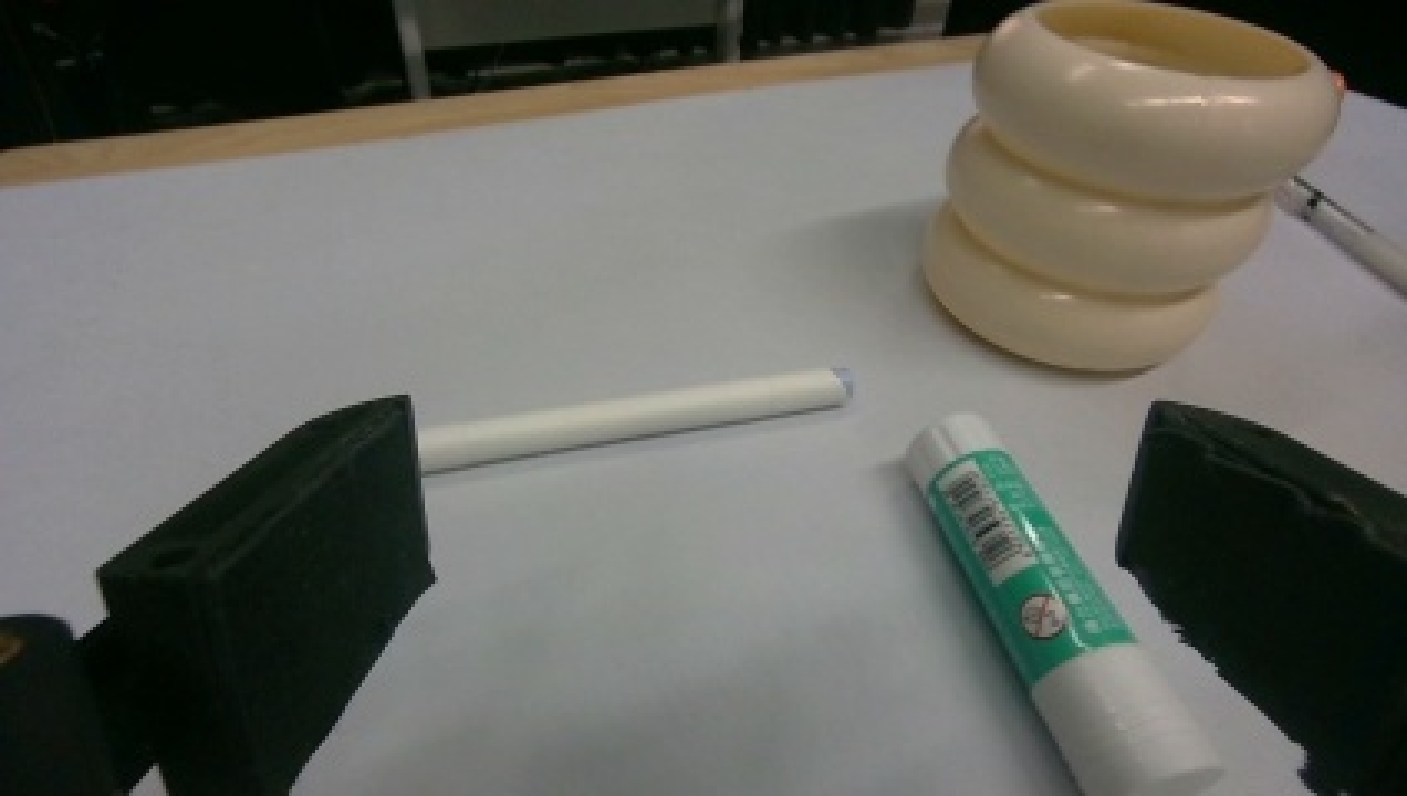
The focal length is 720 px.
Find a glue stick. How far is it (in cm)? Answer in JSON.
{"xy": [1136, 751], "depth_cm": 14.4}
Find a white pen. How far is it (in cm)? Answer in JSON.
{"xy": [1302, 200], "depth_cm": 35.1}
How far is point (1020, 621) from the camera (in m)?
0.16
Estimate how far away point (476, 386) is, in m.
0.23
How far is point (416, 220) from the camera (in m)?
0.31
